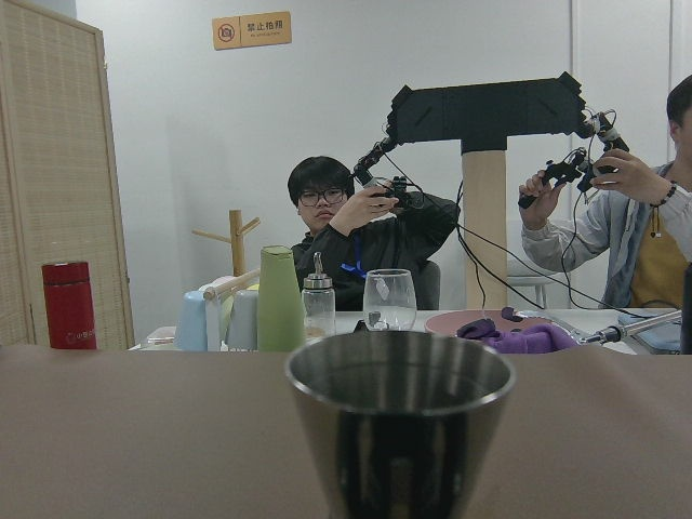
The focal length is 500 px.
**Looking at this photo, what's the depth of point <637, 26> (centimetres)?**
About 220.7 centimetres from the camera.

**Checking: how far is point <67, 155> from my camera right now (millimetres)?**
Point <67, 155> sits about 1622 millimetres away.

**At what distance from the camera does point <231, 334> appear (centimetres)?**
Roughly 76.3 centimetres.

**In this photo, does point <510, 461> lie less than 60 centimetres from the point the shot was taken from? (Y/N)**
Y.

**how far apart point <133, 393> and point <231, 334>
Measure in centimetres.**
Just about 22.8 centimetres.

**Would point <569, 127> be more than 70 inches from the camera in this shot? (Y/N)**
N.

